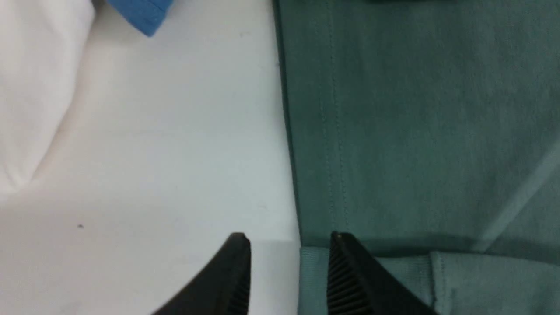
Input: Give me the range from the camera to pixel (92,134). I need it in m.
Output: 0.209
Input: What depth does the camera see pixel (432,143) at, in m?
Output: 0.162
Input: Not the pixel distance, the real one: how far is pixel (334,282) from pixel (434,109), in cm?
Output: 9.0
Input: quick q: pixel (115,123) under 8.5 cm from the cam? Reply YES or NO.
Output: NO.
